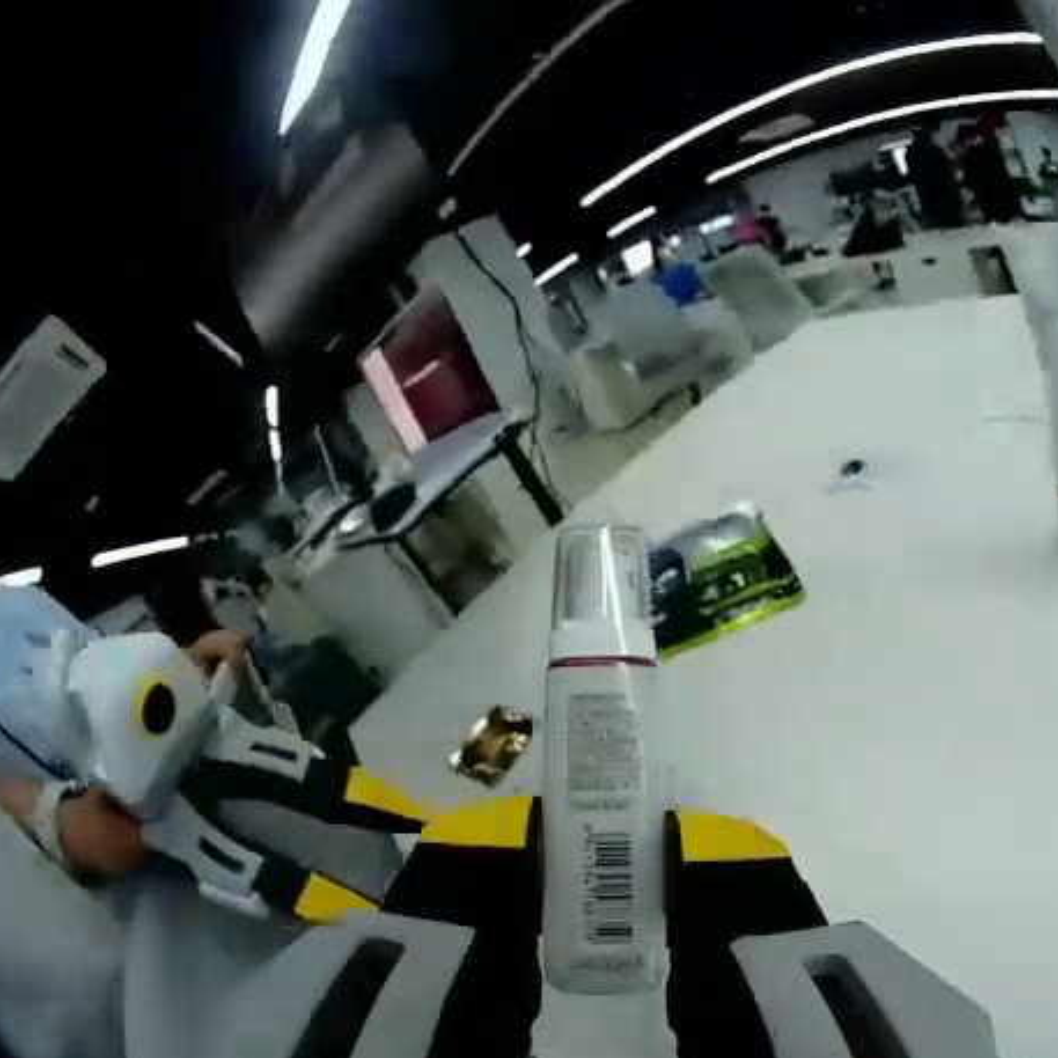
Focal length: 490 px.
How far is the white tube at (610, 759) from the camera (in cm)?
10.6
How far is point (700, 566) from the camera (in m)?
0.379
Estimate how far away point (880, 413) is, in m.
0.437
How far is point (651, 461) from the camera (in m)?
0.636
